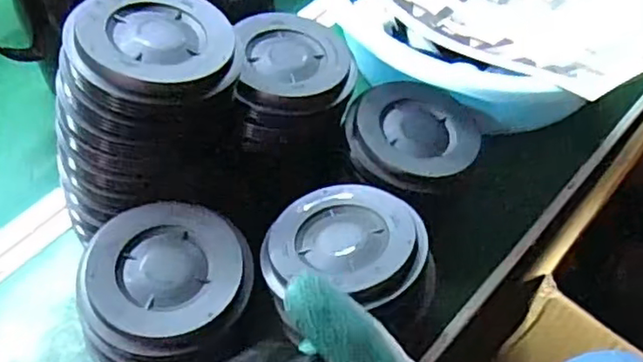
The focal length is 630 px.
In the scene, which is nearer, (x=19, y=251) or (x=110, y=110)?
(x=110, y=110)

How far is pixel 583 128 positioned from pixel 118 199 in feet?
1.552

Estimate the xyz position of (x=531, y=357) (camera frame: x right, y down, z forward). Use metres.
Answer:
(0.188, 0.157, 0.558)

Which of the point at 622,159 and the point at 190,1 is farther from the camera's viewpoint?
the point at 622,159

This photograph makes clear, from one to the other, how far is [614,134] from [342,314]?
0.566m

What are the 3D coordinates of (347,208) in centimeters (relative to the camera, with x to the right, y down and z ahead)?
(2.0, 2.1, 48.8)

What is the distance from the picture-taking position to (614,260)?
0.921m

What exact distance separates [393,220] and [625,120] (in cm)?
35.1

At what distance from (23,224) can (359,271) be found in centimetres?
35.1

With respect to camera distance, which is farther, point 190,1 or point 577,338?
point 577,338

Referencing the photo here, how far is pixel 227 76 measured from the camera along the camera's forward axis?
1.497ft

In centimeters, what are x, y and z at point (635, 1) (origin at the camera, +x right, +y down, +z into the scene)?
(30.2, -17.3, 60.3)

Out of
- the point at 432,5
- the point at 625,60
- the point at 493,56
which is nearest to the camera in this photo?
the point at 625,60

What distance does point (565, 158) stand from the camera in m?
0.656

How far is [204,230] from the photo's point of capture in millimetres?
473

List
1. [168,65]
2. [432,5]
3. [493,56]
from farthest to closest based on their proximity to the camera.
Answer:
1. [432,5]
2. [493,56]
3. [168,65]

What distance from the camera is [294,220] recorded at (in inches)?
19.01

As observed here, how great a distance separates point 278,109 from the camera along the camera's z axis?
52.5cm

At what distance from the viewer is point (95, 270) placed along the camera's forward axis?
1.437 ft

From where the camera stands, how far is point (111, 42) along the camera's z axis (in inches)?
16.95

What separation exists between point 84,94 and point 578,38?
1.425 feet

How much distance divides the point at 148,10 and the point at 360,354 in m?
0.348

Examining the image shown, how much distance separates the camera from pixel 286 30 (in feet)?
1.837
